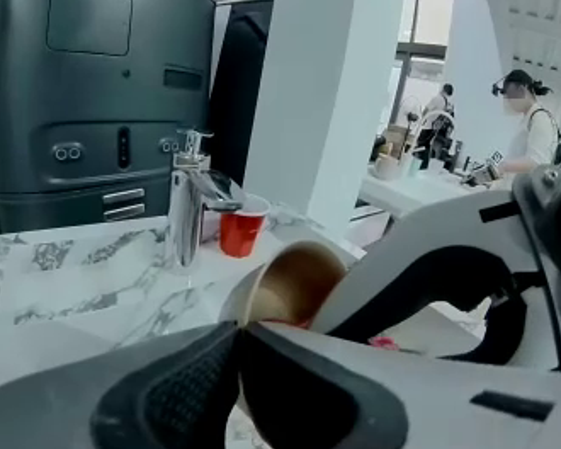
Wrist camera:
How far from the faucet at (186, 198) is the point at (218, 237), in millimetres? 130 millimetres
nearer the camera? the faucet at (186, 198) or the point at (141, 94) the faucet at (186, 198)
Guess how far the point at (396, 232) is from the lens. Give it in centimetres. 11.3 centimetres
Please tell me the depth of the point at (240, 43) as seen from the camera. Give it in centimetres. 74.5 centimetres
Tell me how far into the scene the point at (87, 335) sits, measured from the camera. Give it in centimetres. 21.7 centimetres
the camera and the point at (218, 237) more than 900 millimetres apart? no
